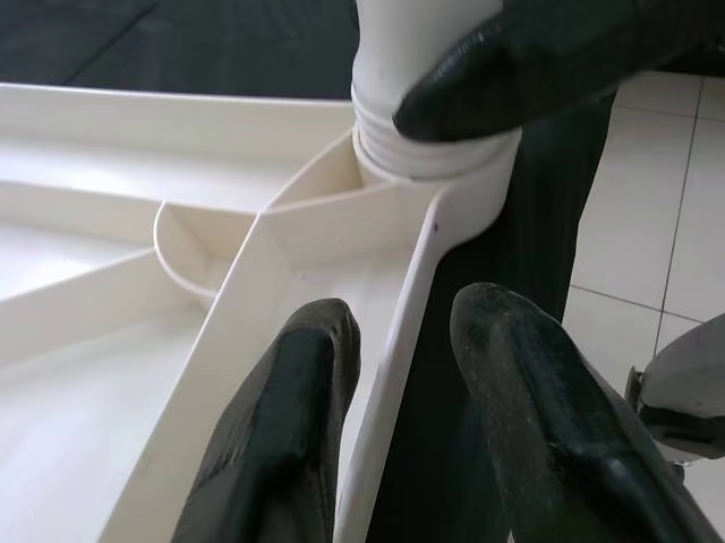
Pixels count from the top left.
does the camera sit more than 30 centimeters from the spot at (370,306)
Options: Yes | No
No
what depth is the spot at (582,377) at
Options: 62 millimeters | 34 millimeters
62 millimeters
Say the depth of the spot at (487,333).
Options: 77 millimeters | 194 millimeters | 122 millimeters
77 millimeters
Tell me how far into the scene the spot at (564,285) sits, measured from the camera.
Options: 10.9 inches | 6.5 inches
6.5 inches
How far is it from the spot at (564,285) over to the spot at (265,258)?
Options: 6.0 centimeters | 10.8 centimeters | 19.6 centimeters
10.8 centimeters
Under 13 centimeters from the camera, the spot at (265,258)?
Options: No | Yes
No
